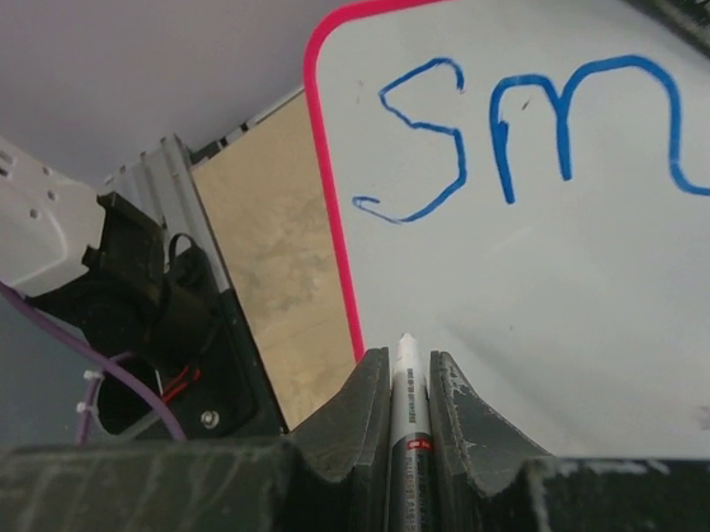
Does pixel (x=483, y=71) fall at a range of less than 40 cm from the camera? yep
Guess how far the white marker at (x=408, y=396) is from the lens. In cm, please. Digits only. 11.9
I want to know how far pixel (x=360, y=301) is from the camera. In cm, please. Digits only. 24.4
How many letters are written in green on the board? None; the writing is blue, not green.
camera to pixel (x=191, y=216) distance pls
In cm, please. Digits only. 59.1
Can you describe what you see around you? A whiteboard with a pink edge fills much of the view, with large blue handwriting that looks like an S and an m. My gripper holds a marker at the bottom of the view. On the left is white and black equipment with a purple cable, beside a tan surface.
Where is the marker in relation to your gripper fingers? The marker is between your two dark gripper fingers.
